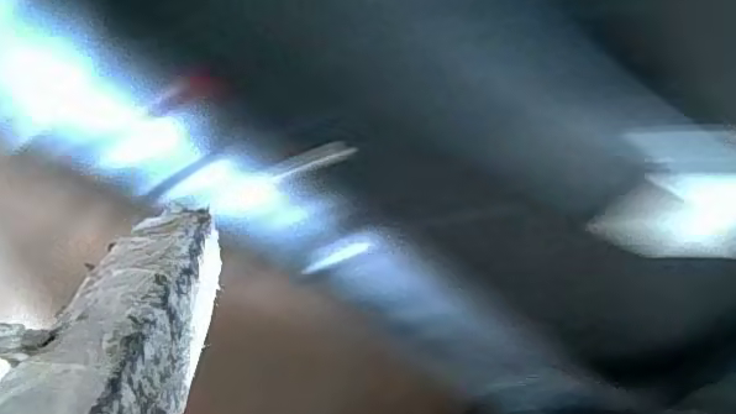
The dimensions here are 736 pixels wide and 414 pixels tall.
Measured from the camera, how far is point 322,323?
551 millimetres

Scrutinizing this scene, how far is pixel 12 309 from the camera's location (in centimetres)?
67.5

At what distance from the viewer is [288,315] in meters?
0.56

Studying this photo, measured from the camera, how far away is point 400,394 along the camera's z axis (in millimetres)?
579

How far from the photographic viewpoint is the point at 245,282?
55.0 centimetres

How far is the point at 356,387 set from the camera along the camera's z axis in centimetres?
59.3
